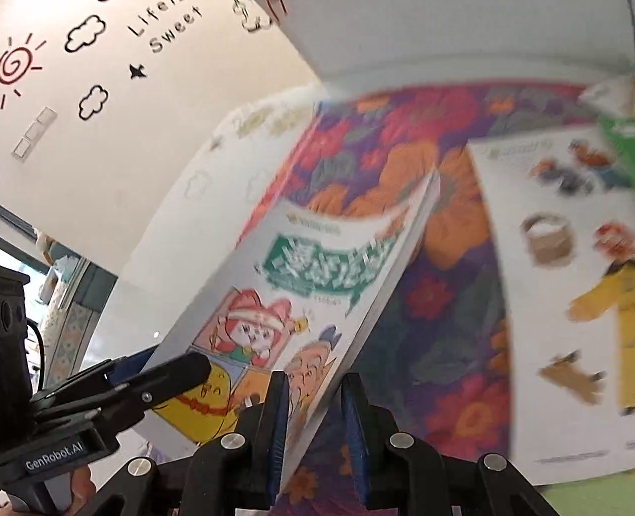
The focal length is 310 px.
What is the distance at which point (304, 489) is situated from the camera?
0.504 feet

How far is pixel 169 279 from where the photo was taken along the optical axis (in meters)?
0.380

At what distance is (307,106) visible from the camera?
1.393 feet

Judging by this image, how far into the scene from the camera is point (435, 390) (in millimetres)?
150

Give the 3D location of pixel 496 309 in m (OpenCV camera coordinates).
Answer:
(0.102, 0.026, 0.154)

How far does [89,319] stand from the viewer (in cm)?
122.4

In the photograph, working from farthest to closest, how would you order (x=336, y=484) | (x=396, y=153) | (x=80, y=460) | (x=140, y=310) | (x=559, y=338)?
(x=140, y=310), (x=396, y=153), (x=336, y=484), (x=559, y=338), (x=80, y=460)

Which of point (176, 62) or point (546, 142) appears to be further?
point (176, 62)

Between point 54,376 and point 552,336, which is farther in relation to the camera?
point 54,376

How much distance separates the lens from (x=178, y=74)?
1222 millimetres

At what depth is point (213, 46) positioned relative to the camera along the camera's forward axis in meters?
1.304

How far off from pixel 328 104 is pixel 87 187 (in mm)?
1197

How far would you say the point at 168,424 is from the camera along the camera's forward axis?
0.520 feet

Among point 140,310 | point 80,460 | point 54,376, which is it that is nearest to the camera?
point 80,460

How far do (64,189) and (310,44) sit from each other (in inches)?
46.67

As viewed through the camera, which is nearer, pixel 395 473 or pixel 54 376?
pixel 395 473

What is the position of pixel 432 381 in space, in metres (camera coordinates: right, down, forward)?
(0.065, 0.067, 0.154)

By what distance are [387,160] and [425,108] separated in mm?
83

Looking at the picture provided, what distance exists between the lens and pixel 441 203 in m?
0.207

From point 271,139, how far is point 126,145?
1101 millimetres

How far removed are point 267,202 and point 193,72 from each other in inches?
55.54

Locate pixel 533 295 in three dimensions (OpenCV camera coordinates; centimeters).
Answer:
(11.9, 1.6, 14.0)

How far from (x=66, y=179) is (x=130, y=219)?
370 millimetres
